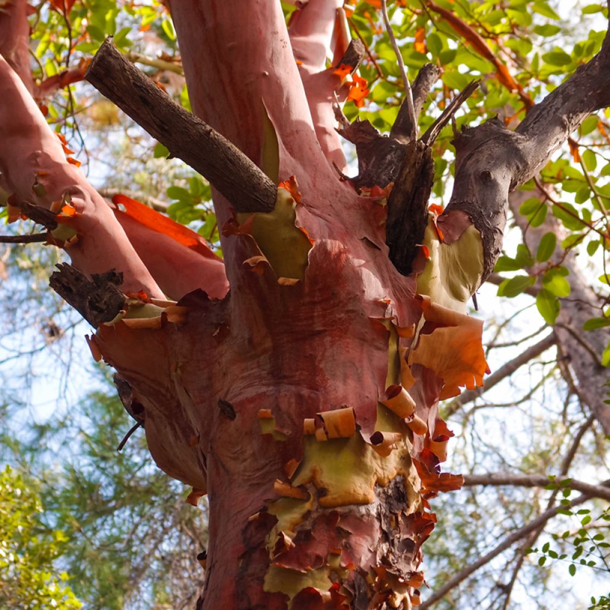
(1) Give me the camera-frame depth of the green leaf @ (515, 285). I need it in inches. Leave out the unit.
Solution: 67.3
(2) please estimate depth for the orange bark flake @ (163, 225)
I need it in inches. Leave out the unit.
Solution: 54.9
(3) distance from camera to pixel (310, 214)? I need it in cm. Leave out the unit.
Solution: 114.2
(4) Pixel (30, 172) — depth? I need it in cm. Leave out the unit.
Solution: 130.4
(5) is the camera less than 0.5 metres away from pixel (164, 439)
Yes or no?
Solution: No
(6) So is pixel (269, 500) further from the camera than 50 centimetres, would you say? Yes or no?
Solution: Yes
